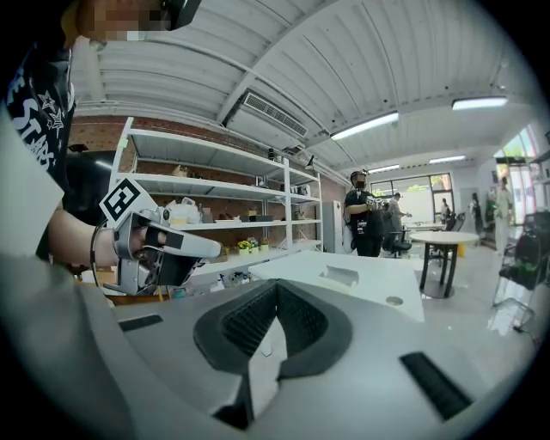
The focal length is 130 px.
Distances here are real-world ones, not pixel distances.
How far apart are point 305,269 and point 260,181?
61.52 inches

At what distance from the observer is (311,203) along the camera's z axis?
3.580 meters

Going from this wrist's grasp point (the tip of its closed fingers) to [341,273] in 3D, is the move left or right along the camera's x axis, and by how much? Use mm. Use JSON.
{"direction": "right", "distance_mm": 295}

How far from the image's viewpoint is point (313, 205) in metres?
3.622

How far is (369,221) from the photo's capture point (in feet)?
4.624

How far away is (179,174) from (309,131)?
2647 mm

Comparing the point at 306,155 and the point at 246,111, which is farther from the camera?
the point at 306,155

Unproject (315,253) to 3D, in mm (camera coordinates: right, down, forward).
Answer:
(326, 294, 1035)

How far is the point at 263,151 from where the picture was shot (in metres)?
2.500

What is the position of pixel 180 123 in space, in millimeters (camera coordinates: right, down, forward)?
(-1491, -1462, 1460)

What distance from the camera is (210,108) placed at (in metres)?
1.638

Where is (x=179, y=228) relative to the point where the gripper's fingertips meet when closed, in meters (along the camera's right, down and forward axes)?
(-0.867, 0.040, 0.898)

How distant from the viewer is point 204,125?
5.472 feet

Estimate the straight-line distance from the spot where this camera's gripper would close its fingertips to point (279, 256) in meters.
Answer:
1.733

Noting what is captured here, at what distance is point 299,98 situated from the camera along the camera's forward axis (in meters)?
1.623

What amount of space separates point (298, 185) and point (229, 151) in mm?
1960

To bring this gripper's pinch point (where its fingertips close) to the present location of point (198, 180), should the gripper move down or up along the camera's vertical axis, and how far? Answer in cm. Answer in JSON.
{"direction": "up", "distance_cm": 41.0}

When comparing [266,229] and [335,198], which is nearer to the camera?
[266,229]

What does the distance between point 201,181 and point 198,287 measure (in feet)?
4.262

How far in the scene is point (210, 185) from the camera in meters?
1.204

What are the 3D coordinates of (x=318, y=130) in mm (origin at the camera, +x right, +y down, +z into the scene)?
(906, -1903, 2432)

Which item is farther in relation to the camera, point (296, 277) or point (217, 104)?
point (217, 104)

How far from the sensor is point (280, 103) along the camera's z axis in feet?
5.776

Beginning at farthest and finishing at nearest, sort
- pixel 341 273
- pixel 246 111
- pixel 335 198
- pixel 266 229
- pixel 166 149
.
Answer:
pixel 335 198 > pixel 266 229 > pixel 246 111 > pixel 166 149 > pixel 341 273

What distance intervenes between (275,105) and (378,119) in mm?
1685

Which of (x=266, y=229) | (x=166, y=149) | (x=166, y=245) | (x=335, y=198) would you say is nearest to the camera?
(x=166, y=245)

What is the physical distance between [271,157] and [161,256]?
76.55 inches
